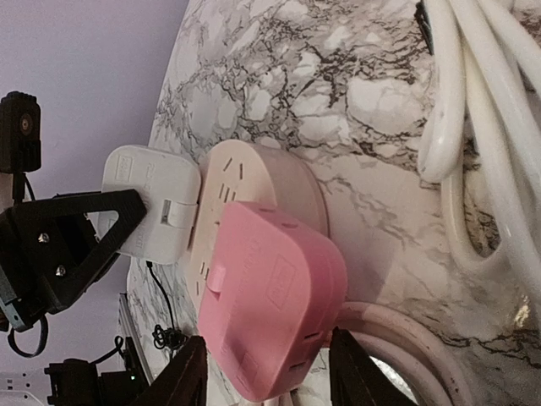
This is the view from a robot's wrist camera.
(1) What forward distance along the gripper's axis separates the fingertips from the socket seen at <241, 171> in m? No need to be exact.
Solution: 0.06 metres.
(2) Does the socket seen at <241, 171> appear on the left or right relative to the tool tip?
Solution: Left.
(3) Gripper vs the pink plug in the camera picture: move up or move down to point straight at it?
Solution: Up.
